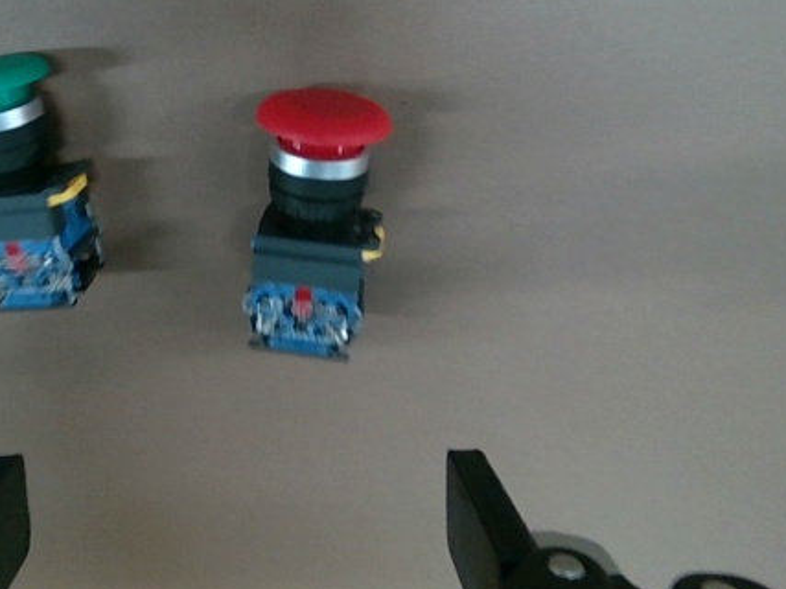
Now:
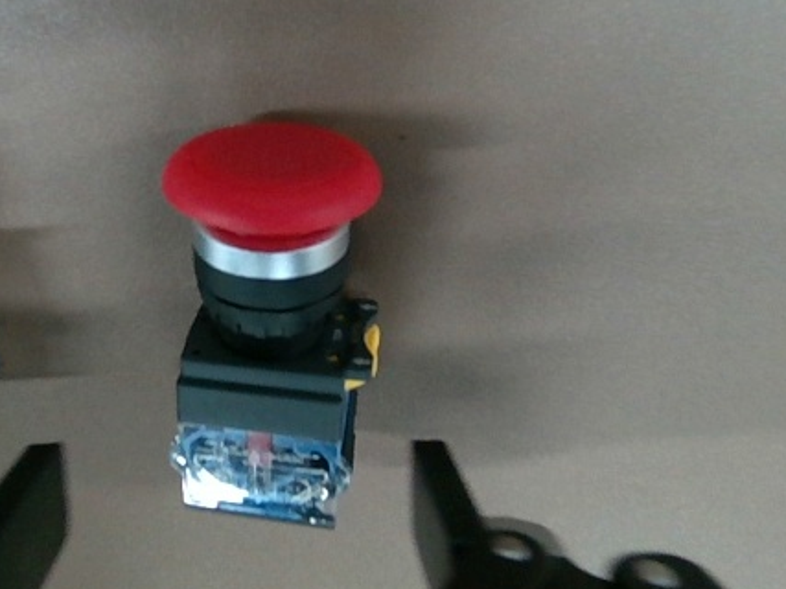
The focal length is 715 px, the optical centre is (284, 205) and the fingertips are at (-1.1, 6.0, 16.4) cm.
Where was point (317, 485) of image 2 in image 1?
[339, 327]
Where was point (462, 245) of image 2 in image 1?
[441, 178]
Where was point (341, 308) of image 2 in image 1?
[358, 214]
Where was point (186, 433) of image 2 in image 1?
[254, 290]
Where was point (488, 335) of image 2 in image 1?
[457, 241]
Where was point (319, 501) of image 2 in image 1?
[340, 340]
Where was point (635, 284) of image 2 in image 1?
[559, 209]
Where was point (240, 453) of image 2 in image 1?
[290, 305]
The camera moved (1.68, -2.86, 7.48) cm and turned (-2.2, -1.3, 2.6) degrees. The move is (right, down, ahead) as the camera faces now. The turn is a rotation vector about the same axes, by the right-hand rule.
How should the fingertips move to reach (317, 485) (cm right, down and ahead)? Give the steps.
Match in image 1: (339, 327)
Lens distortion: small
Corrected for the turn = (339, 327) rotated by (2.2, 1.3, -2.6) degrees = (360, 296)
Shift in y = 296 − 485 = -189 px
Pixels from centre = 296 − 205 = 91 px
Depth = (focal length × move down − pixels from centre × move ahead) ÷ shift = (715 × (-2.86) − 91 × 7.48) ÷ (-189) = (-2044.9 − 680.68) ÷ (-189) = -2725.58 ÷ (-189) = 14.4 cm
Right of the camera = (x − centre x) × depth ÷ focal length = (317 − 284) × 14.4 ÷ 715 = 0.7 cm
Down from the camera = (y − centre y) × depth ÷ focal length = (485 − 205) × 14.4 ÷ 715 = 5.6 cm
From the fingertips = (right, down, depth) − fingertips = (0.7, 5.6, 14.4) − (-1.1, 6.0, 16.4) = (1.8, -0.4, -2.0) cm
Between the fingers? yes
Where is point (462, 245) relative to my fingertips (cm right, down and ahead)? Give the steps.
Match in image 1: (441, 178)
Lens distortion: small
Corrected for the turn = (441, 178) rotated by (2.2, 1.3, -2.6) degrees = (456, 143)
Shift in y = 143 − 245 = -102 px
Pixels from centre = 143 − 205 = -62 px
Depth = (focal length × move down − pixels from centre × move ahead) ÷ shift = (715 × (-2.86) − (-62) × 7.48) ÷ (-102) = (-2044.9 − (-463.76)) ÷ (-102) = -1581.14 ÷ (-102) = 15.5 cm
Right of the camera = (x − centre x) × depth ÷ focal length = (462 − 284) × 15.5 ÷ 715 = 3.9 cm
Down from the camera = (y − centre y) × depth ÷ focal length = (245 − 205) × 15.5 ÷ 715 = 0.9 cm
From the fingertips = (right, down, depth) − fingertips = (3.9, 0.9, 15.5) − (-1.1, 6.0, 16.4) = (5.0, -5.1, -0.9) cm
Between the fingers? no
